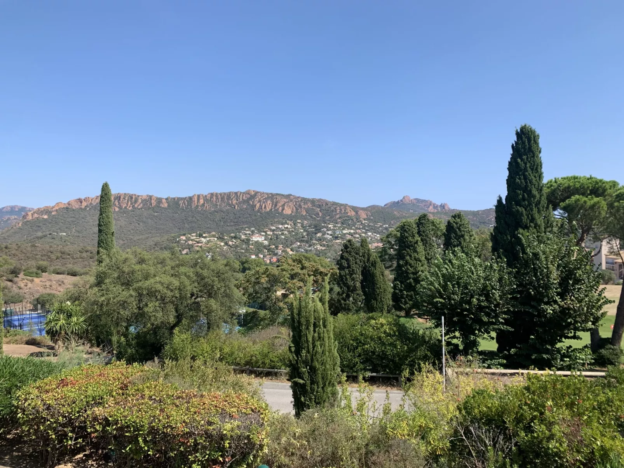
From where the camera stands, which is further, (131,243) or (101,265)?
(131,243)

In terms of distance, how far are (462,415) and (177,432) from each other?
11.5ft

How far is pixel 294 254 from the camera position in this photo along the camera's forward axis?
28.2 meters

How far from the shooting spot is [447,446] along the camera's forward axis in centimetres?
441

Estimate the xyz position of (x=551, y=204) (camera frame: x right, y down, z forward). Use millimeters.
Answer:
(12890, -1592, 19656)

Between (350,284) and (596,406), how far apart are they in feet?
65.9

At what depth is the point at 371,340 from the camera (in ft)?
39.2

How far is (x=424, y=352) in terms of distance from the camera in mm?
11164

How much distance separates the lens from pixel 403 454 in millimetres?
4188

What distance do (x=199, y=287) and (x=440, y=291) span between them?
9960 millimetres

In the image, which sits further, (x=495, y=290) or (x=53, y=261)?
(x=53, y=261)

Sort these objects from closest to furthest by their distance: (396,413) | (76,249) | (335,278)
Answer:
(396,413) → (335,278) → (76,249)

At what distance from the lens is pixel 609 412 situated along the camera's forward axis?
3992 millimetres

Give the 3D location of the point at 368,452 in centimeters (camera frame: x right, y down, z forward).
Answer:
(71, 273, 456)

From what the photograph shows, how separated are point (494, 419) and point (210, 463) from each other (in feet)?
11.3

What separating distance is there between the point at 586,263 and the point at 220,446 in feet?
36.7

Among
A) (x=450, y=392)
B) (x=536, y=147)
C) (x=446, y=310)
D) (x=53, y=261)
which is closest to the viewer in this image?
(x=450, y=392)

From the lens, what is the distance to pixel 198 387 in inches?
239

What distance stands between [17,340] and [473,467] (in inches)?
931

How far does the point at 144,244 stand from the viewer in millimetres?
68688

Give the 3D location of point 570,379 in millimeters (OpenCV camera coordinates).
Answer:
(3385, 1910, 4781)

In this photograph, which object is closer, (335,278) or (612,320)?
(612,320)

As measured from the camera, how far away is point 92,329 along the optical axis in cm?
1906
